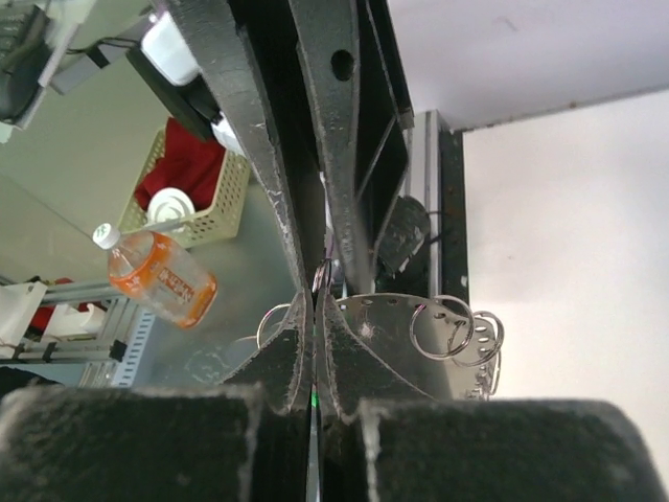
Camera-to-spot at (571, 113) range?
Looking through the camera, the spot at (571, 113) is about 25.1 in away.
Work out whether the spot at (520, 130) or the spot at (2, 60) is the more distant one.
Given the spot at (520, 130) and the spot at (2, 60), the farther one from the lens is the spot at (520, 130).
From the camera, how far is the spot at (67, 136)?
The spot at (67, 136) appears at a camera distance of 45.7 in.
is the spot at (652, 89) behind the spot at (170, 398) depth-wise
yes
From where this photo was taken, how far away is the spot at (134, 360)?
From the lens, the spot at (134, 360) is about 27.6 in away.
